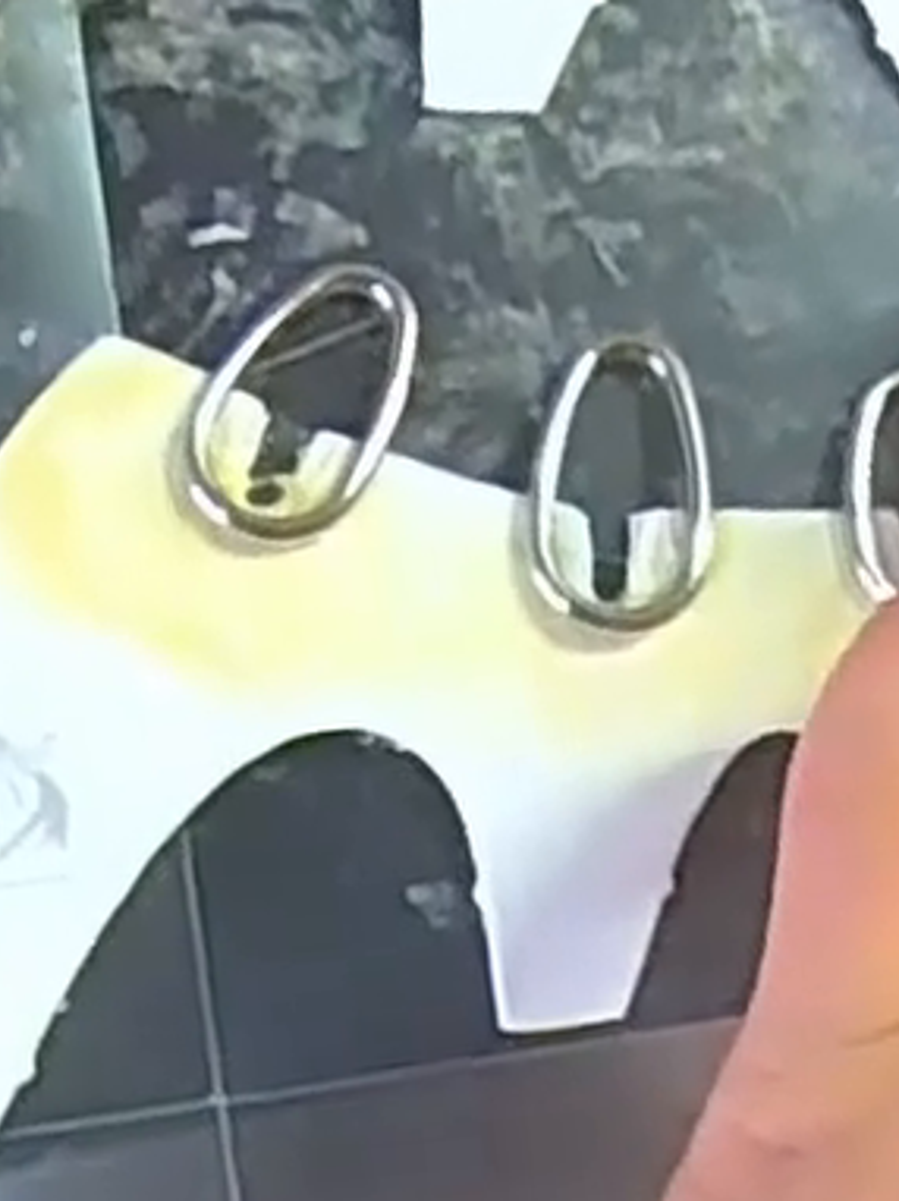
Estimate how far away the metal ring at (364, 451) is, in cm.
23.0
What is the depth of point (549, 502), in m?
0.23
